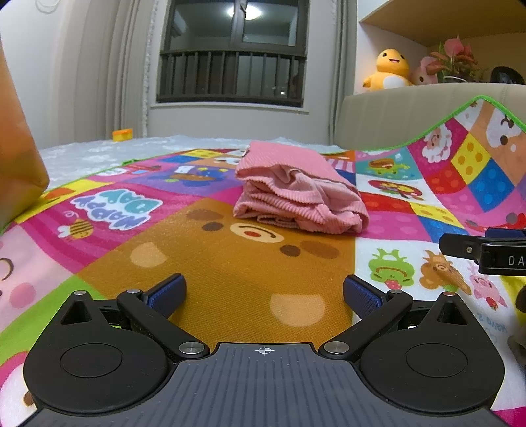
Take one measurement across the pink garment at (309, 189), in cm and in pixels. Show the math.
Real size ≈ 14.6 cm
Edges: (236, 177), (361, 199)
Apparent size = √((361 - 236)² + (199 - 177)²) = 127 px
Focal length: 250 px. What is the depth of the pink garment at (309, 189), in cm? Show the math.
Distance = focal length × real size / apparent size = 250 × 14.6 / 127 = 28.7 cm
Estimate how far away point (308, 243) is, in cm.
22.9
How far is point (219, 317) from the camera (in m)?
0.13
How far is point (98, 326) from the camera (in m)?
0.06
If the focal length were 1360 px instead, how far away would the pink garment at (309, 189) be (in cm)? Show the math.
Distance = focal length × real size / apparent size = 1360 × 14.6 / 127 = 156.3 cm
